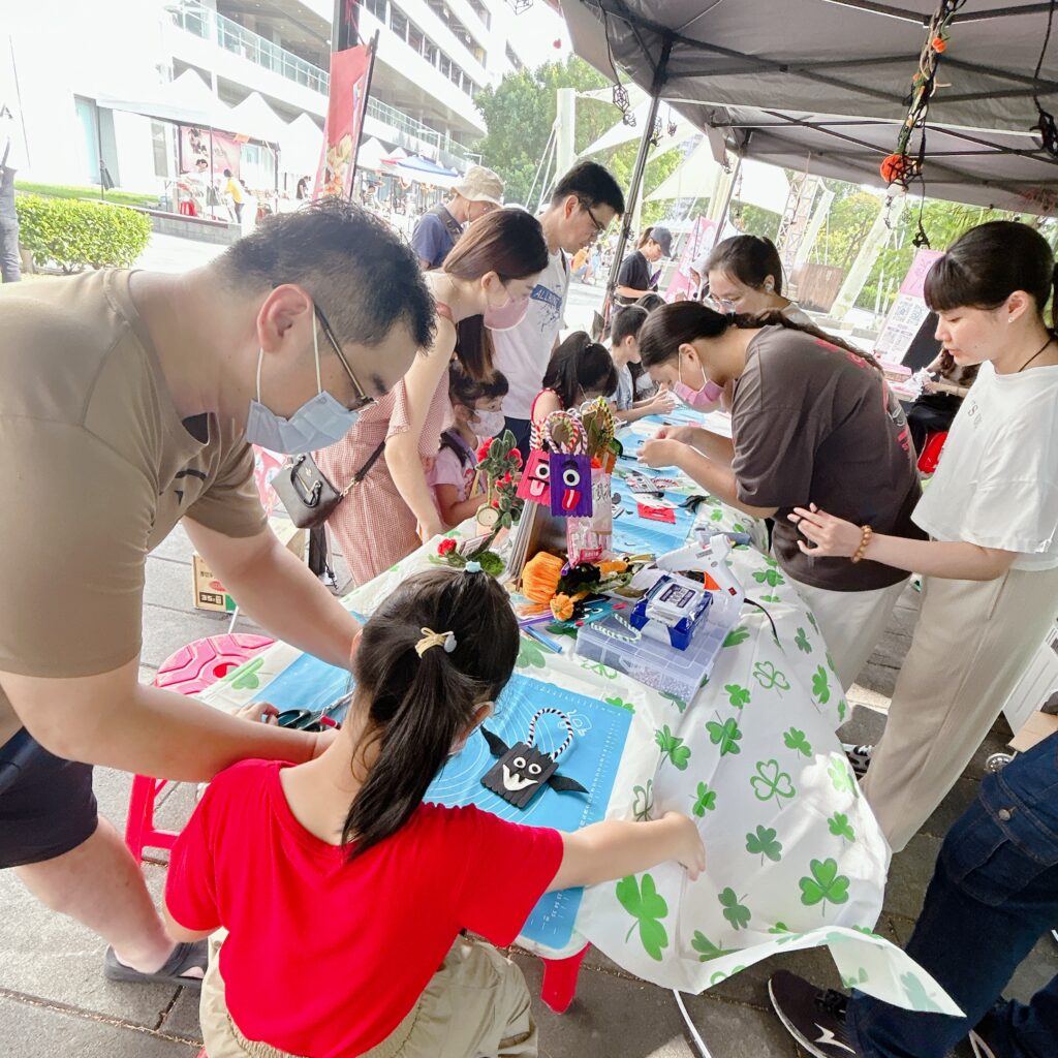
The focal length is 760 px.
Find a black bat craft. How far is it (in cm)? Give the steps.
Location: (523, 773)
Opposite edges: (489, 750), (586, 792)
Span in the image = √((586 - 489)² + (792 - 750)²) = 106 px
Physical span ≈ 14.1 cm
Distance = focal length · physical span / span in the image = 760 · 14.1 / 106 = 101.1 cm
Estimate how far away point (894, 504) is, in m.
1.52
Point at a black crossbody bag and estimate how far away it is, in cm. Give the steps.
Location: (314, 489)
Opposite edges: (282, 501), (384, 448)
Span in the image = √((384 - 282)² + (501 - 448)²) = 115 px
Physical span ≈ 20.2 cm
Distance = focal length · physical span / span in the image = 760 · 20.2 / 115 = 133.5 cm
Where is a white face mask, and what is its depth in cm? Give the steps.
Location: (303, 422)
Opposite edges: (247, 432), (358, 410)
Span in the image = √((358 - 247)² + (432 - 410)²) = 113 px
Physical span ≈ 13.8 cm
Distance = focal length · physical span / span in the image = 760 · 13.8 / 113 = 92.8 cm
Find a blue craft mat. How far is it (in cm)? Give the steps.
Location: (477, 758)
Opposite edges: (290, 663), (604, 812)
Span in the image = √((604 - 290)² + (812 - 663)²) = 348 px
Physical span ≈ 48.6 cm
Distance = focal length · physical span / span in the image = 760 · 48.6 / 348 = 106.1 cm
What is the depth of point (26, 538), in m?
0.68
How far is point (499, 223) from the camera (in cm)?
157.0
